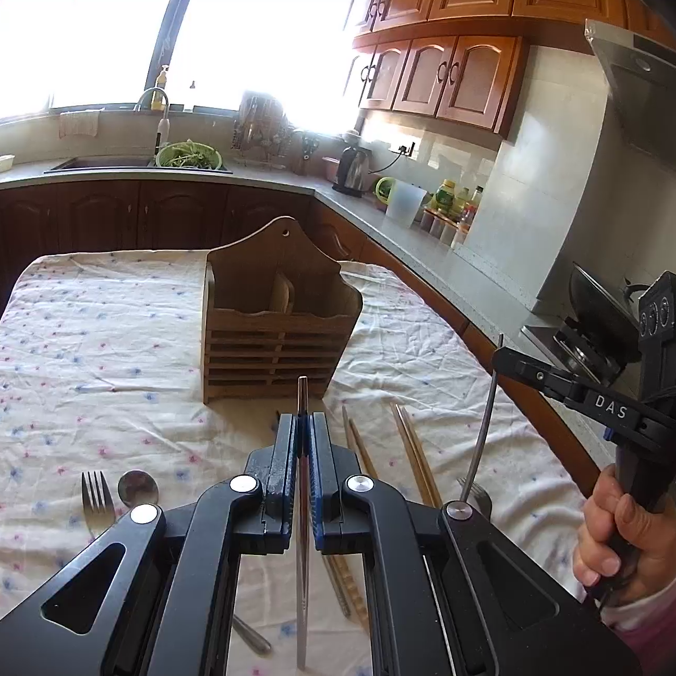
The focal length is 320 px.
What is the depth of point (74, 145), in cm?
112.5
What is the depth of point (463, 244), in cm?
96.7
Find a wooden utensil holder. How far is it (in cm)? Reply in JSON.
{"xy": [280, 310], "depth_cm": 29.9}
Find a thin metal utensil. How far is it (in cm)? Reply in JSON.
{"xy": [98, 507], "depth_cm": 20.0}
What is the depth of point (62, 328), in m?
0.346
